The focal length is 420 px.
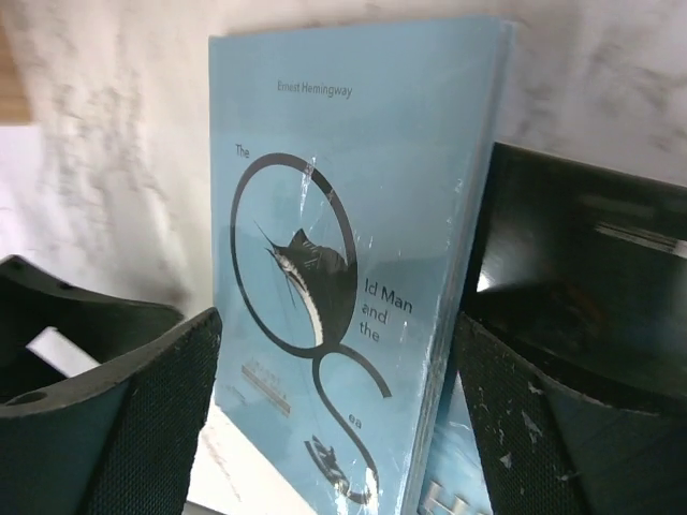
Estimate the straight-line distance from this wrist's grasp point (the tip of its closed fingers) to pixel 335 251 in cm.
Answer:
2.5

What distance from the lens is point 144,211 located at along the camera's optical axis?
281mm

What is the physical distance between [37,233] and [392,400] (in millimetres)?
393

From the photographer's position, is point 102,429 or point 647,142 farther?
point 647,142

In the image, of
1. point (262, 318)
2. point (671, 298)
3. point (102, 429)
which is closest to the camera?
point (102, 429)

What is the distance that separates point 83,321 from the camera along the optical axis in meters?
0.266

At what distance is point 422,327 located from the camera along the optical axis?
0.135 m

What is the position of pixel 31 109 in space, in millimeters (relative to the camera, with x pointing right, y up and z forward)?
(-251, 121, 336)

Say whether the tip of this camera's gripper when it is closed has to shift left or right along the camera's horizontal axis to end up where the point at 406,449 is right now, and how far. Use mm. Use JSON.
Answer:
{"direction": "right", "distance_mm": 25}

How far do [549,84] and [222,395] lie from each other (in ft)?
0.744

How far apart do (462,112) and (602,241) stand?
0.055 metres

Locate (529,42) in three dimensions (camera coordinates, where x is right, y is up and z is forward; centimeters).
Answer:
(6.1, 7.0, 13.5)

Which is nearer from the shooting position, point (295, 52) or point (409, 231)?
point (409, 231)

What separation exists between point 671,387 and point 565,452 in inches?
2.64

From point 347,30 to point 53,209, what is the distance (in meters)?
0.337

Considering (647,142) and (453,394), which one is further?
(453,394)

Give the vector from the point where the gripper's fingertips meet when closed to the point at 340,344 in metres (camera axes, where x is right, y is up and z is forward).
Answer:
(0.002, -0.013, 0.017)

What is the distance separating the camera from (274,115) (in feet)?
0.557

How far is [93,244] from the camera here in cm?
33.2

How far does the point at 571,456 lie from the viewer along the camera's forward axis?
0.241ft

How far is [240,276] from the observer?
0.690 feet

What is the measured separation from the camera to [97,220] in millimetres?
319

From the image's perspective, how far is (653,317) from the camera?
116 mm

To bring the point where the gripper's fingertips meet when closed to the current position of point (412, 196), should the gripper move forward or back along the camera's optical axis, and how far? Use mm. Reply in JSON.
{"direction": "back", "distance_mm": 20}

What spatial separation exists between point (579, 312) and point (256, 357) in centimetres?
15.0

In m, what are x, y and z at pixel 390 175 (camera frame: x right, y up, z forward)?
(0.015, 0.026, 0.134)

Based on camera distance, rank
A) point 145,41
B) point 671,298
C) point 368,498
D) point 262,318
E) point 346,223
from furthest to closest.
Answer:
point 145,41, point 262,318, point 368,498, point 346,223, point 671,298
